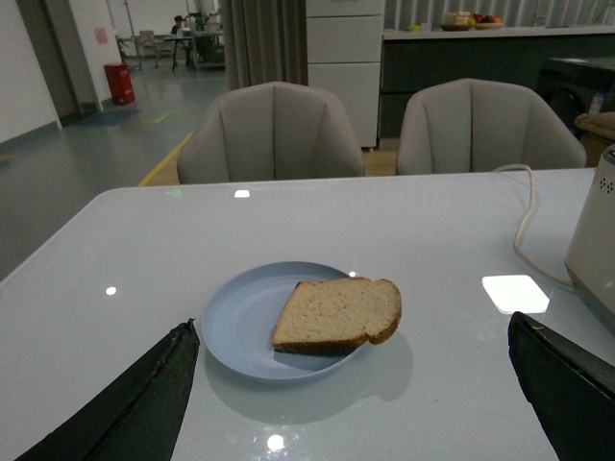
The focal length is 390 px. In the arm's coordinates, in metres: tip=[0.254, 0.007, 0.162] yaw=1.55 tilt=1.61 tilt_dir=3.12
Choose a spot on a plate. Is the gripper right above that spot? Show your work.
Plate: at (240, 317)
Going straight down, the gripper lands: below the picture
Offset right in the picture ~ -0.085 m
Offset up in the picture ~ 0.291 m
Picture right, in the arm's axes = (cos(yaw), sin(yaw)) = (cos(1.55), sin(1.55)) = (0.021, 1.000)
Picture up, in the arm's axes = (-sin(yaw), cos(yaw)) = (-1.000, 0.021)
Move = offset right * picture right + offset up * picture up = -0.085 * (0.021, 1.000) + 0.291 * (-1.000, 0.021) = (-0.293, -0.079) m
Goal = tip + move = (0.254, 0.007) + (-0.293, -0.079) = (-0.039, -0.072) m
Length of the move = sqrt((-0.293)**2 + (-0.079)**2) = 0.303 m
Lined up (within 0.02 m)? 0.303 >= 0.02, so no
